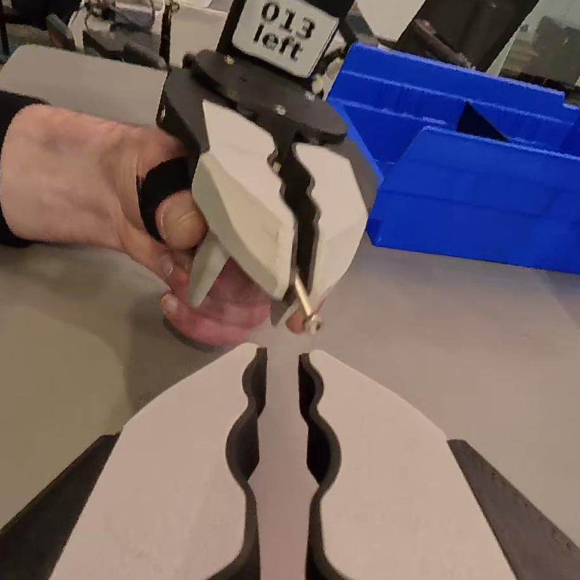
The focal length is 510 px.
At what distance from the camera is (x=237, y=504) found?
7.6 centimetres

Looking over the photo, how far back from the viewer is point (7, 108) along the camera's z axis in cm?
30.2

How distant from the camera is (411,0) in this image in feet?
16.127

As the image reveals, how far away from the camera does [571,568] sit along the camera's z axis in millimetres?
66

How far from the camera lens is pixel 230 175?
168mm

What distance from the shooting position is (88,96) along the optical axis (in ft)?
1.820

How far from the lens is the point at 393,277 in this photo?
0.412 meters

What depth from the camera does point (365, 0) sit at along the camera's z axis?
4800 millimetres

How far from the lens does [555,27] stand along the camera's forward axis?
4.858 m
